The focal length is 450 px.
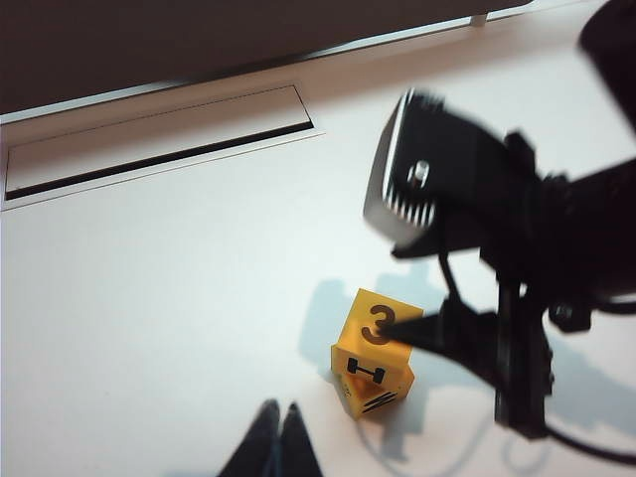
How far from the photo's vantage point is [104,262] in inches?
18.86

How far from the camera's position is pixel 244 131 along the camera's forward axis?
59.2 cm

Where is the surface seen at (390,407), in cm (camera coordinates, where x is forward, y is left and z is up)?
(38.8, -5.5, -14.4)

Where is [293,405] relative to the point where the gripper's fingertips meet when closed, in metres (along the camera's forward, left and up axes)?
(0.296, 0.019, -0.106)

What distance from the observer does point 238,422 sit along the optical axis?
383 millimetres

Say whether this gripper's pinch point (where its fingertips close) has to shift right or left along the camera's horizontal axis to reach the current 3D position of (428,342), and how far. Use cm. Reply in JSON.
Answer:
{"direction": "right", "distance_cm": 6.2}

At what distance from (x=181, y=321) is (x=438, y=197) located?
32.1cm

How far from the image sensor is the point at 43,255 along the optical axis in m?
0.485

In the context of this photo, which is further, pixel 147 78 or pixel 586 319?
pixel 147 78

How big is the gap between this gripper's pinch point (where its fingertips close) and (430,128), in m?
0.142

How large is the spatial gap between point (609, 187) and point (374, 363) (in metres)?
0.183

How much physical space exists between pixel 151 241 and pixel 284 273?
0.503ft

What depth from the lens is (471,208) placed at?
0.212m

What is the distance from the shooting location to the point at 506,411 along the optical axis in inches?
7.83

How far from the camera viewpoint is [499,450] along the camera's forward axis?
368 mm

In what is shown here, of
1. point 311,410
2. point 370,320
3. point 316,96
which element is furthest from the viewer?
point 316,96

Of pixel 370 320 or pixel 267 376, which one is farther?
pixel 267 376

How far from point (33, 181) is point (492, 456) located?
576 millimetres

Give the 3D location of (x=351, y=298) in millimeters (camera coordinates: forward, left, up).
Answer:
(450, -25, -59)

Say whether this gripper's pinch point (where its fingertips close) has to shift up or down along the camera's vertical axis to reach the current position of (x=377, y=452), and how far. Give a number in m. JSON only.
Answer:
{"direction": "down", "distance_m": 0.135}

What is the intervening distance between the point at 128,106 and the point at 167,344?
1.200ft

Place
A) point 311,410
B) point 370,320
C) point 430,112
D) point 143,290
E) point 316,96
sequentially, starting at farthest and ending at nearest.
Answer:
point 316,96
point 143,290
point 311,410
point 370,320
point 430,112

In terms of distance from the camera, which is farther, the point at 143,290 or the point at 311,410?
the point at 143,290

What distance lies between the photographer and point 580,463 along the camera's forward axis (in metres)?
0.361

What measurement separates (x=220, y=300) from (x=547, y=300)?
1.039 ft

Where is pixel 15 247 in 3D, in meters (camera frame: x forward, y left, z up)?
(0.491, 0.337, -0.009)

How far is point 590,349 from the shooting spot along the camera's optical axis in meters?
0.416
